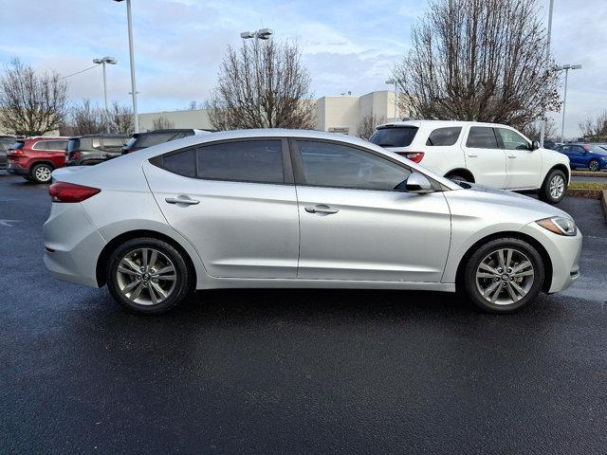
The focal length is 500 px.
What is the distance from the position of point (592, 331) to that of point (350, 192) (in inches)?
89.5

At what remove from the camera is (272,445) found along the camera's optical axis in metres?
2.53

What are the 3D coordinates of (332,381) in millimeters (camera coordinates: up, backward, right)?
(-993, -3197, 186)

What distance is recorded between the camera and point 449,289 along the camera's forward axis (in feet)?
14.1

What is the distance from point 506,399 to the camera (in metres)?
3.00

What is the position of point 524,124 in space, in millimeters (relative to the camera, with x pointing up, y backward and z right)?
(3211, -15492, 6881)

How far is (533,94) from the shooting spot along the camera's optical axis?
14.6 m

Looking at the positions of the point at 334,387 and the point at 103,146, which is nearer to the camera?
the point at 334,387

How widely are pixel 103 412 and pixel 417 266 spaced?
2622 millimetres

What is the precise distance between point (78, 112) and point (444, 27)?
45740mm

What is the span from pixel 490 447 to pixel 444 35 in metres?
13.9

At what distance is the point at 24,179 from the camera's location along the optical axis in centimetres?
2083

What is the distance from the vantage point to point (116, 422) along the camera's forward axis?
8.95 ft

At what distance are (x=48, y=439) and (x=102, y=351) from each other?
1098mm

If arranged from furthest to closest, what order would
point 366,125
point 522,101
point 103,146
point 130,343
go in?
1. point 366,125
2. point 103,146
3. point 522,101
4. point 130,343

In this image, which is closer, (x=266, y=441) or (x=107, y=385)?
(x=266, y=441)

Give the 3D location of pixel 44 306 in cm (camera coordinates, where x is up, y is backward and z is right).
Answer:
(-73, -457, -239)

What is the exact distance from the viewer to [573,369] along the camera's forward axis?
3.39m

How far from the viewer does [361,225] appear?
409 centimetres

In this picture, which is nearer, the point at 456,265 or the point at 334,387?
the point at 334,387

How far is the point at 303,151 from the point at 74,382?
249 centimetres

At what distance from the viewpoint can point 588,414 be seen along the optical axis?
2.83 metres

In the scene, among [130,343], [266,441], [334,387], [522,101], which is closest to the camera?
[266,441]
